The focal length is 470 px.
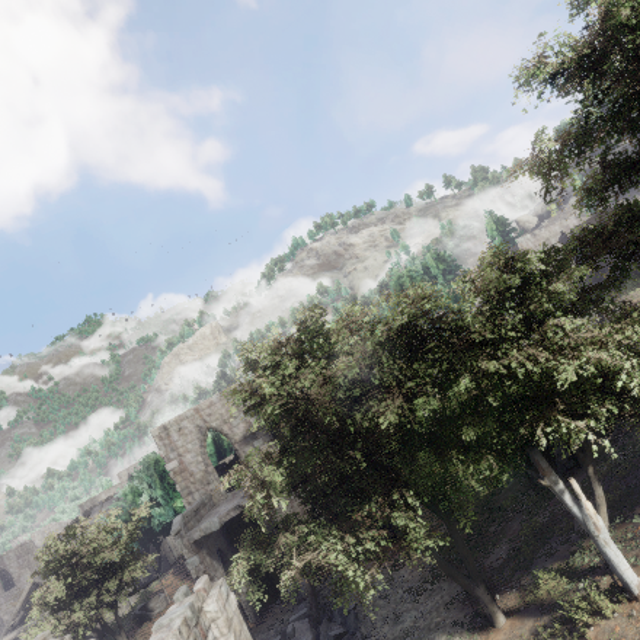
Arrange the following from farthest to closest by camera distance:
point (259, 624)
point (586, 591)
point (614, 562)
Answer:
point (259, 624), point (586, 591), point (614, 562)

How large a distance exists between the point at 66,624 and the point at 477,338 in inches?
968

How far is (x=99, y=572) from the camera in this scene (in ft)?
80.4

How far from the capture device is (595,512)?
35.6ft

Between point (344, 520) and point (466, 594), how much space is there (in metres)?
6.58

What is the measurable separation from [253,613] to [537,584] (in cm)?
1489

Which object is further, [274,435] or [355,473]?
[274,435]

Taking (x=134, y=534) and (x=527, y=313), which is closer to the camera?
(x=527, y=313)

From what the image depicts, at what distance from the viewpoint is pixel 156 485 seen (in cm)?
3513

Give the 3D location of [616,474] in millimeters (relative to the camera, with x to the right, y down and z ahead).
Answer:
(9156, 4867, 15284)

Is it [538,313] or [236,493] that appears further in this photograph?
[236,493]

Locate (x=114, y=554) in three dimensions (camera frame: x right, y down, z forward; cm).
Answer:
(-1074, 1222, 2348)

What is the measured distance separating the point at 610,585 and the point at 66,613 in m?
25.3

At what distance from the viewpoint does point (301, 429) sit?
40.0 ft

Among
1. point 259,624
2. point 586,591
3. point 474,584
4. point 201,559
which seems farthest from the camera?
point 259,624

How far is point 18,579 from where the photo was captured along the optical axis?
54.5m

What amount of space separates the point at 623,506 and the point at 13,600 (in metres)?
67.3

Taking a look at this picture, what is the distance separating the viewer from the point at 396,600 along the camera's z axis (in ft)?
60.2

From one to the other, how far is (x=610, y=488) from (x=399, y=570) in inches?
372

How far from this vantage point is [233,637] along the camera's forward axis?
10248 mm

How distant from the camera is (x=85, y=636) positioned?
77.0 feet

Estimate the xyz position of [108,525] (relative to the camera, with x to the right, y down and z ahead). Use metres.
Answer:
(-12.30, 11.94, 26.12)

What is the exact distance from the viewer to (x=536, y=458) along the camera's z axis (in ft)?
36.5
